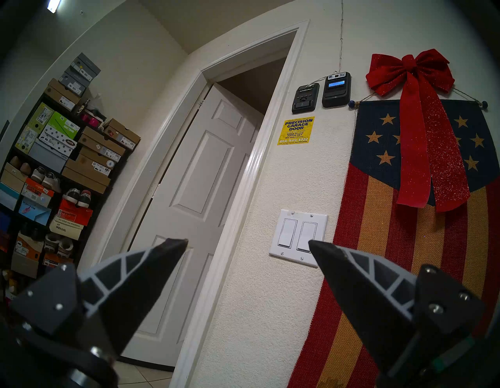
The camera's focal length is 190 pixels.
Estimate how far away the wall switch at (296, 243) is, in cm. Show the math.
True size ≈ 11.2 cm
Endpoints: (292, 261), (304, 212)
Size in the image = √((304 - 292)² + (261 - 212)²) = 50 px
Depth = focal length · true size / size in the image = 190 · 11.2 / 50 = 42.6 cm
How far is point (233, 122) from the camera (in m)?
1.464
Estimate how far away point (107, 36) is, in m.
1.252
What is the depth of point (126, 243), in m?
1.017
